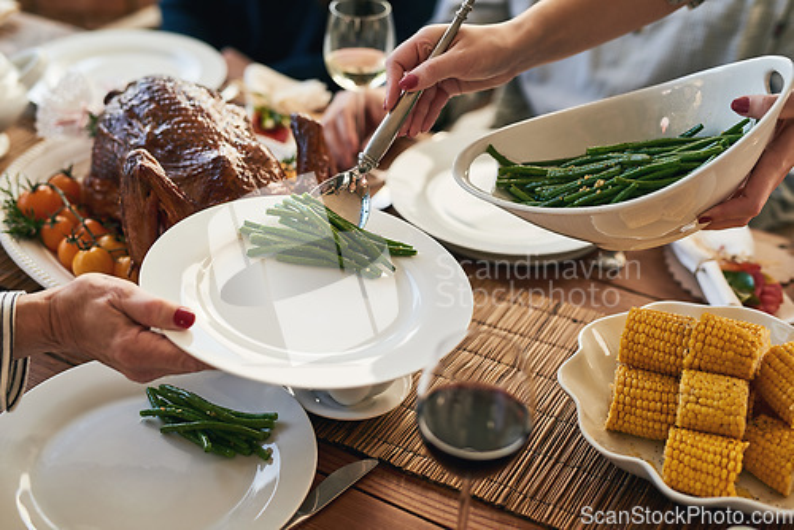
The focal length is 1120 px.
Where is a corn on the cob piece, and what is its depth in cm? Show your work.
Position in the image: (702, 462)
Endpoints: (664, 456), (740, 468)
Apparent size = √((740 - 664)² + (468 - 456)²) = 77 px
Actual size ≈ 5.5 cm
Depth = focal length × actual size / apparent size = 1120 × 5.5 / 77 = 80.0 cm
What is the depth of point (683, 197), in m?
0.838
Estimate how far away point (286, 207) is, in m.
0.917
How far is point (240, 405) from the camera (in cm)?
87.5
